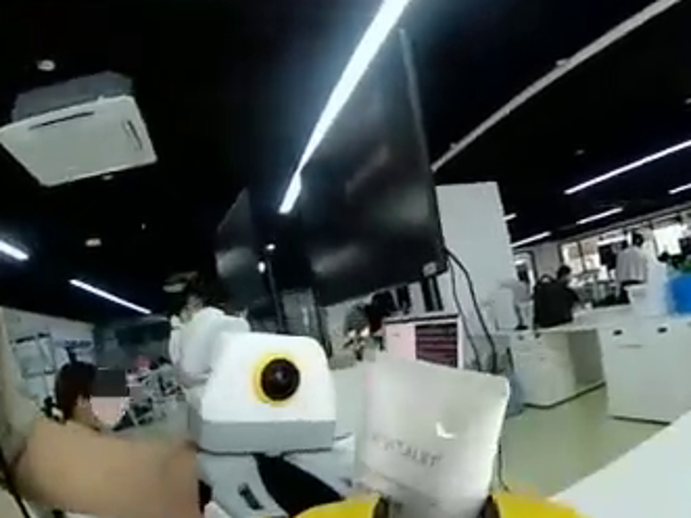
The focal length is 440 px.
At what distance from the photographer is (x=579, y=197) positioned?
5.031 metres

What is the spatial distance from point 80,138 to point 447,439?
9.799 feet

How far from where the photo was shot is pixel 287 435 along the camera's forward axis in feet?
0.710

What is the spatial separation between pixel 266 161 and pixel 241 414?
3730 millimetres

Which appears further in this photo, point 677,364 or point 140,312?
point 140,312

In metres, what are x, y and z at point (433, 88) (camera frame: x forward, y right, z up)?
(3.167, 0.622, 1.322)

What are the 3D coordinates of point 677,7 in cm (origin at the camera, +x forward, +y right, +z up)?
(190.8, 201.1, 175.8)

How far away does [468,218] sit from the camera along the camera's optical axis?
4.877 metres

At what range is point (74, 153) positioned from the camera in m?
2.502

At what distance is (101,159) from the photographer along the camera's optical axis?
2.687 m

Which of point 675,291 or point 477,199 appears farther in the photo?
point 477,199

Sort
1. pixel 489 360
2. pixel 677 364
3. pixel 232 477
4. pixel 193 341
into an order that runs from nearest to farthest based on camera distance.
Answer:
pixel 232 477, pixel 193 341, pixel 677 364, pixel 489 360

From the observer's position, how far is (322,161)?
92.4cm

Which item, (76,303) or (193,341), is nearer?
(193,341)

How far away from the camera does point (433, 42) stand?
260.2 cm

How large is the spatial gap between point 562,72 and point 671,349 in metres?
2.120

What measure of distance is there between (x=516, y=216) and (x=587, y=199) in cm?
100.4

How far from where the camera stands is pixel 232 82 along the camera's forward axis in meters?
2.650

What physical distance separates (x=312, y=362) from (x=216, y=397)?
54 mm

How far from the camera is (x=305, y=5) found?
6.810 ft

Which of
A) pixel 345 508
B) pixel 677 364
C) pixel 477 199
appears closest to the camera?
pixel 345 508

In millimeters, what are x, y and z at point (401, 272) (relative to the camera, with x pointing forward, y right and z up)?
(617, 79, -19)

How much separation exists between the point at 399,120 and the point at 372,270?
250 mm
